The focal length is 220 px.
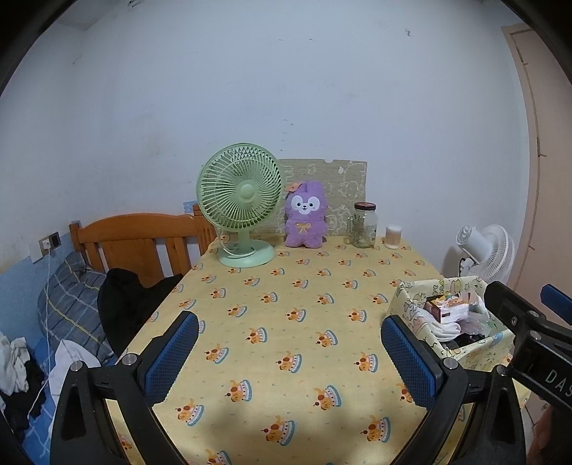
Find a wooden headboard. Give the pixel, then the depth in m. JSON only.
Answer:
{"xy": [139, 243], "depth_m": 0.821}

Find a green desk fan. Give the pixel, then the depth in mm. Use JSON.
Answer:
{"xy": [238, 200], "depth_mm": 486}

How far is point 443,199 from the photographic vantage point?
73.6 cm

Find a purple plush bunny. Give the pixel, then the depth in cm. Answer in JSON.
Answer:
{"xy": [304, 215], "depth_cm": 68.8}

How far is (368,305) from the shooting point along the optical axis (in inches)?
16.73

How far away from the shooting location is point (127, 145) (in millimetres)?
676

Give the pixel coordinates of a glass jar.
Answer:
[364, 224]

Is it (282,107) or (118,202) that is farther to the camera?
(118,202)

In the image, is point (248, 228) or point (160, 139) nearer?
point (248, 228)

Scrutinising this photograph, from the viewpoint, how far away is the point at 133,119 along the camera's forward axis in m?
0.631

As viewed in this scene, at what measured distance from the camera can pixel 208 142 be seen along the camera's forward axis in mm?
691

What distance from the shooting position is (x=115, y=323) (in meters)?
0.594

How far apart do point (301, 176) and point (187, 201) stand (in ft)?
1.455

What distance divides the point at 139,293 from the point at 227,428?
30.60 inches

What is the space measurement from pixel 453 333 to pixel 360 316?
7.51 inches

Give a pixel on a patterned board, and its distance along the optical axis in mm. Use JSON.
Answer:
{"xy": [346, 186], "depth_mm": 747}

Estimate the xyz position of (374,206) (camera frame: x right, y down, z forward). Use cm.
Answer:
(27.6, -13.9, 66.0)

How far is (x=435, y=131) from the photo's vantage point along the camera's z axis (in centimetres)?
63.3

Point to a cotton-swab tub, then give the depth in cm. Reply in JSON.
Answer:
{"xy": [393, 236], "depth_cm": 68.2}

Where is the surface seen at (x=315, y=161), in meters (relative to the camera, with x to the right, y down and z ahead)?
(0.094, -0.310, 0.718)

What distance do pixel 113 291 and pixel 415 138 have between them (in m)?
1.295

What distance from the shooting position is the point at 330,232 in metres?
0.815

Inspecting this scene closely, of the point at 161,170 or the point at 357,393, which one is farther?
the point at 161,170
